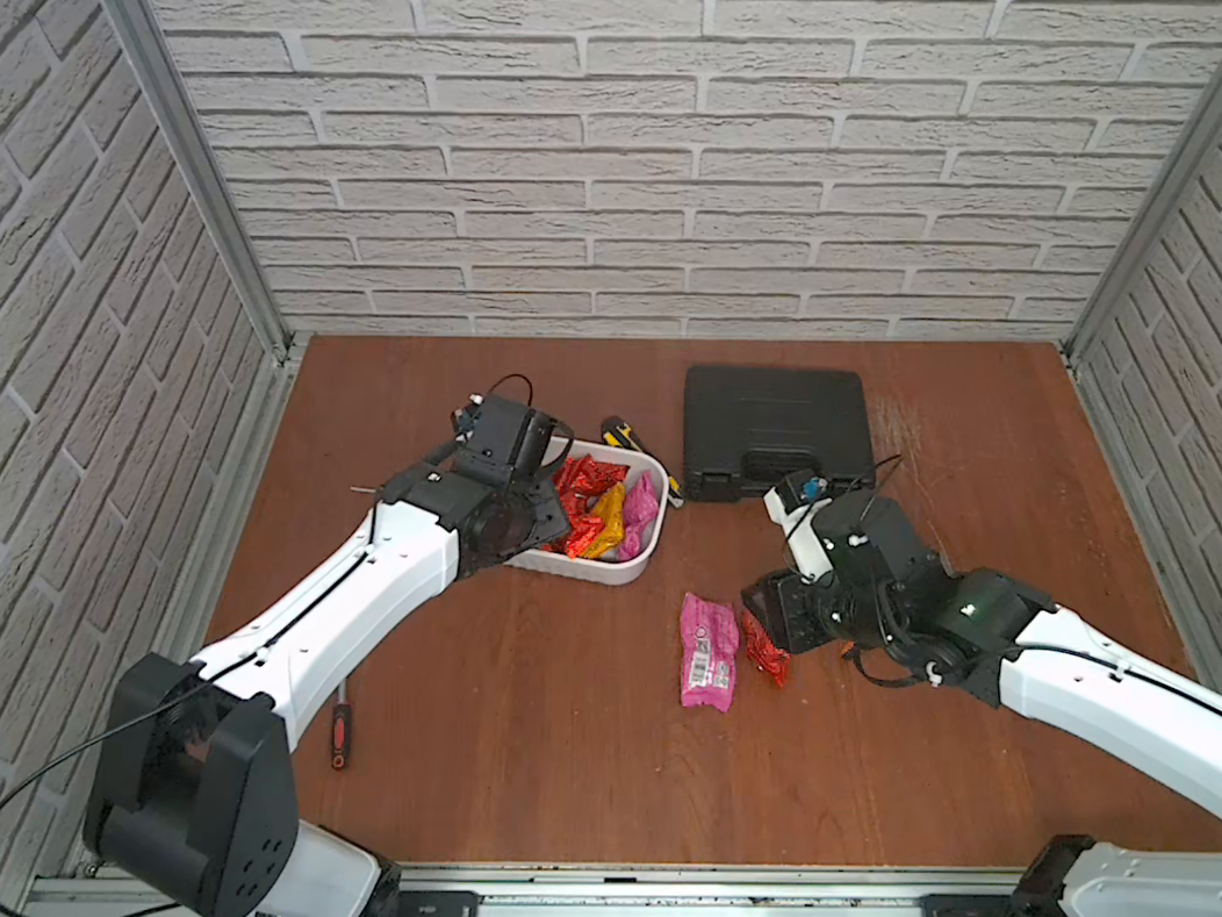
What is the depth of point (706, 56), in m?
0.940
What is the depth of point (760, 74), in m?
0.961
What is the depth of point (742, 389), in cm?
113.2
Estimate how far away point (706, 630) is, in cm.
91.0
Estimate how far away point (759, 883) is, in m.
0.799
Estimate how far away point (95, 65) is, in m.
0.853
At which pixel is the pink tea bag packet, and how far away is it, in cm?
(709, 627), 91.2 cm
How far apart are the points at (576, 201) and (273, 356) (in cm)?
53.2
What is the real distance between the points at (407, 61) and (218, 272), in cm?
39.9
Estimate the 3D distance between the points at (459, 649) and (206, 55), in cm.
71.9
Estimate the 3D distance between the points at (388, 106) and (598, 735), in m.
0.748
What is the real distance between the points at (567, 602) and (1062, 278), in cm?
82.2
